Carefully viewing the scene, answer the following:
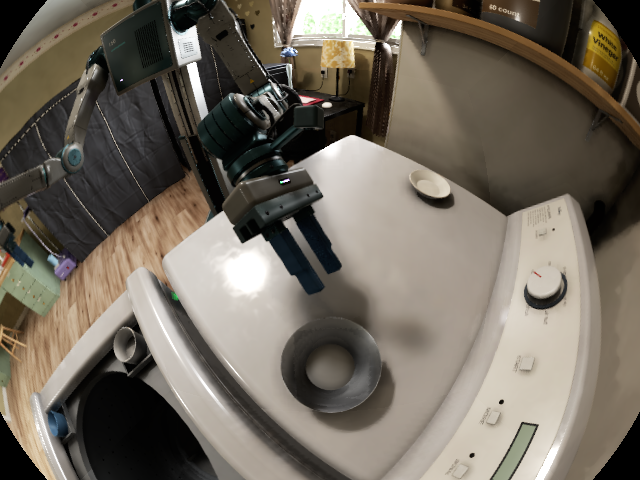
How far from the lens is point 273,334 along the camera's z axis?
0.971 ft

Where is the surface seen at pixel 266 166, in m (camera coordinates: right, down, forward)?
(-0.054, -0.074, 0.209)

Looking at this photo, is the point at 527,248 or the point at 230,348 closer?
the point at 230,348

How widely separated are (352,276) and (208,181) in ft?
3.217

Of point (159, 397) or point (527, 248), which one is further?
point (159, 397)

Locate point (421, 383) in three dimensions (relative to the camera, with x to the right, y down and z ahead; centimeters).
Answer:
(14.5, 20.5, 24.2)

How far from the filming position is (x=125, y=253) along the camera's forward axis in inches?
59.13

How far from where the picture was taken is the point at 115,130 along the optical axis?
47.22 inches

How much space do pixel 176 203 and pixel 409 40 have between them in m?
2.268

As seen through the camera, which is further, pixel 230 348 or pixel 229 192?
pixel 229 192

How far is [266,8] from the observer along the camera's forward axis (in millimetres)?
1240

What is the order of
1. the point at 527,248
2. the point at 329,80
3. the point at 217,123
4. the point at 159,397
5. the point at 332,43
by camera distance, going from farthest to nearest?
the point at 329,80 > the point at 332,43 > the point at 159,397 > the point at 527,248 > the point at 217,123

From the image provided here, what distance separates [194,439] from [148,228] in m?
1.913

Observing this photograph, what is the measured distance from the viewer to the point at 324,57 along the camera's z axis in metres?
1.101

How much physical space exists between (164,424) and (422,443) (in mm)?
939

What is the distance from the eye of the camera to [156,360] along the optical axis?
0.798ft

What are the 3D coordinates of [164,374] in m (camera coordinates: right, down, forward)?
(-0.239, 0.206, 0.231)

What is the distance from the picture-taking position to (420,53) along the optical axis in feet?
1.426

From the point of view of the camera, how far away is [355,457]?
0.183m

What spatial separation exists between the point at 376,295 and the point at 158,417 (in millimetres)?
934

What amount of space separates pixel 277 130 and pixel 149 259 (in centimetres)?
147.8

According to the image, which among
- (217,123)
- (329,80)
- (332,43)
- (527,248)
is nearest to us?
(217,123)

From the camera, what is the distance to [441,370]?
9.83 inches
